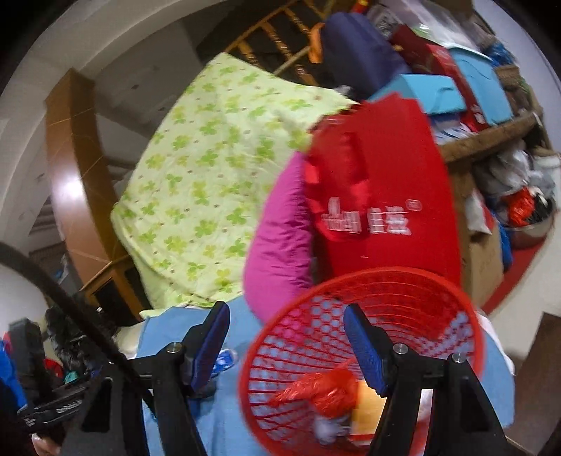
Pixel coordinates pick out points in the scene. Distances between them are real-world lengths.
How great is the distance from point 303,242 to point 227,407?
1.169ft

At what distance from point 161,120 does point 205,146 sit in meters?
2.861

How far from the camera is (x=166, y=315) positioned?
79.0 centimetres

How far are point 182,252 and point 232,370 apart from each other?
874 mm

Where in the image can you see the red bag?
[330, 391]

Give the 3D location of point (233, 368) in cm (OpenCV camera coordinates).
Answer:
(-10.8, 26.2, 40.4)

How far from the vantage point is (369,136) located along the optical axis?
9.32 inches

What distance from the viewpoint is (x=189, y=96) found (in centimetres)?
103.5

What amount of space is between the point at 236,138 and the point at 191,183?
422 millimetres

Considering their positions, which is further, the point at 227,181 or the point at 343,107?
the point at 227,181

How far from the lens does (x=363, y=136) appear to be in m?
0.245

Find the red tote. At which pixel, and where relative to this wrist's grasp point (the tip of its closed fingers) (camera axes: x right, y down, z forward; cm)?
[382, 196], offset (13.0, -10.3, 13.0)

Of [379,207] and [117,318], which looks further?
[117,318]

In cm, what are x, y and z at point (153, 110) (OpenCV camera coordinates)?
(-203.6, -213.2, 239.4)

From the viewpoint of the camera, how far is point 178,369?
6.6 cm

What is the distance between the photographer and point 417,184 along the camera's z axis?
8.00 inches

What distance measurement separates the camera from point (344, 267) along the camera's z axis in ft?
1.286

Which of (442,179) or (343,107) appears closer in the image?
(442,179)

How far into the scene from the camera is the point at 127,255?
1.113 metres
